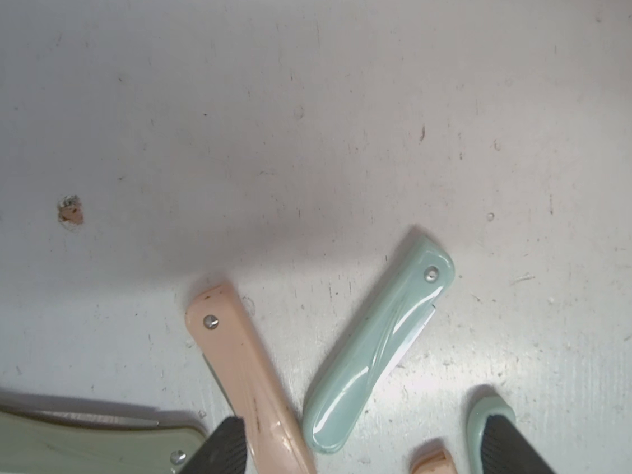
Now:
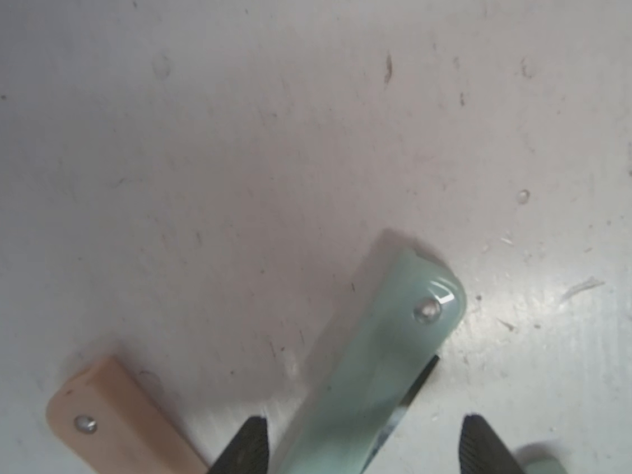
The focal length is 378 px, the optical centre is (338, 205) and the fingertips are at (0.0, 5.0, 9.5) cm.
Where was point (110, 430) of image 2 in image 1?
[225, 329]
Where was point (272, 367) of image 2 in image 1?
[328, 305]
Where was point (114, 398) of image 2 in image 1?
[232, 306]
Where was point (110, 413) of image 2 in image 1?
[231, 318]
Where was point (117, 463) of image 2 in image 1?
[223, 354]
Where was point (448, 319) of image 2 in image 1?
[443, 282]
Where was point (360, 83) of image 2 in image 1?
[406, 138]
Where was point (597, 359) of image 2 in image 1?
[529, 328]
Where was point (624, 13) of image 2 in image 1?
[548, 124]
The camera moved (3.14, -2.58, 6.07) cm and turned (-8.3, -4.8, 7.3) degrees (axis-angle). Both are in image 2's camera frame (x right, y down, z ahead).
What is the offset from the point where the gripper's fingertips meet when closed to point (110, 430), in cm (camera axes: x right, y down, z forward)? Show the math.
Match in image 1: (225, 329)
Lens distortion: small
With the camera's turn undone = (225, 329) rotated by (8.3, 4.8, -7.3) degrees = (274, 280)
Parallax in x = 274 - 110 = 164 px
Pixels from centre = 274 - 338 = -64 px
Depth = (focal length · move right - pixels from centre · move ahead) / parallax = (378 · 3.14 - (-64) · 6.07) / 164 = (1186.92 - (-388.48)) / 164 = 1575.4 / 164 = 9.6 cm
Right of the camera ≈ -5.9 cm
Down from the camera ≈ 5.4 cm
Offset = (right, down, depth) - fingertips = (-5.9, 5.4, 9.6) - (0.0, 5.0, 9.5) = (-5.9, 0.4, 0.1) cm
Is that point where the fingertips would close? no
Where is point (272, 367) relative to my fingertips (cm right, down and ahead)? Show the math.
Match in image 1: (328, 305)
Lens distortion: small
With the camera's turn undone = (328, 305) rotated by (8.3, 4.8, -7.3) degrees = (369, 247)
Parallax in y = 247 - 367 = -120 px
Pixels from centre = 247 - 205 = 42 px
Depth = (focal length · move down - pixels from centre · move ahead) / parallax = (378 · (-2.58) - 42 · 6.07) / (-120) = (-975.24 - 254.94) / (-120) = -1230.18 / (-120) = 10.3 cm
Right of the camera ≈ -1.8 cm
Down from the camera ≈ 4.1 cm
Offset = (right, down, depth) - fingertips = (-1.8, 4.1, 10.3) - (0.0, 5.0, 9.5) = (-1.8, -0.9, 0.8) cm
Is that point where the fingertips would close? maybe
